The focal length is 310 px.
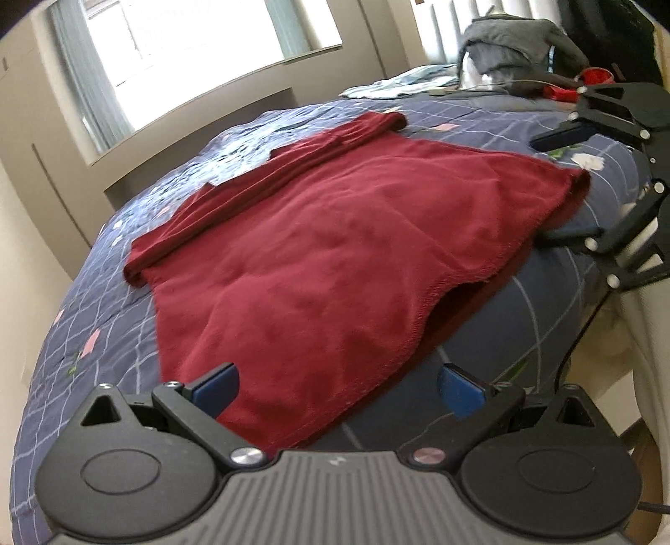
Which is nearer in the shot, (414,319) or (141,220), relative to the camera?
(414,319)

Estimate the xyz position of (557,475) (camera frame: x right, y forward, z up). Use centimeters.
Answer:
(4.5, 4.3, -3.8)

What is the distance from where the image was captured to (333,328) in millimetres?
193

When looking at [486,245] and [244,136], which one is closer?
[486,245]

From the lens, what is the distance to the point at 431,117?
489 mm

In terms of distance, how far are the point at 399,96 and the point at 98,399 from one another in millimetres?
1142

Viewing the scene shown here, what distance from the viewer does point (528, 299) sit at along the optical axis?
18.1 centimetres

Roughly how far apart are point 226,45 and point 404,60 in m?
1.409

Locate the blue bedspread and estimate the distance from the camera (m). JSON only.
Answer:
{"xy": [105, 327], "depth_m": 0.324}

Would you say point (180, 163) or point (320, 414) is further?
point (180, 163)

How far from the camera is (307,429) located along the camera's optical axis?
0.508 ft

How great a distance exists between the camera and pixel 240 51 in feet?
5.935

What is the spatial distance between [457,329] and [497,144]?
0.291 meters

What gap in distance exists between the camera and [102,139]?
154.0 cm

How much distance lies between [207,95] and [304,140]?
1.469 meters

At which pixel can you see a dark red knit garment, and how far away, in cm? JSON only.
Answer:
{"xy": [335, 235], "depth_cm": 26.4}

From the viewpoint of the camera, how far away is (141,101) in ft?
5.503

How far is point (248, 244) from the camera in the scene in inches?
12.84

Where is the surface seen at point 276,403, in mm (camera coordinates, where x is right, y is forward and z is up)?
(-36, 170, -66)
